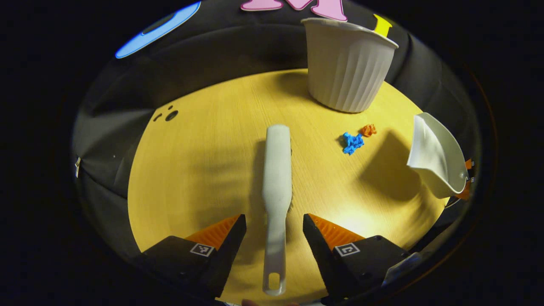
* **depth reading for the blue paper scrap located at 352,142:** 0.217 m
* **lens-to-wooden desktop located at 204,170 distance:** 0.226 m
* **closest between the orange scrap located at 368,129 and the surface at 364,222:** The surface at 364,222
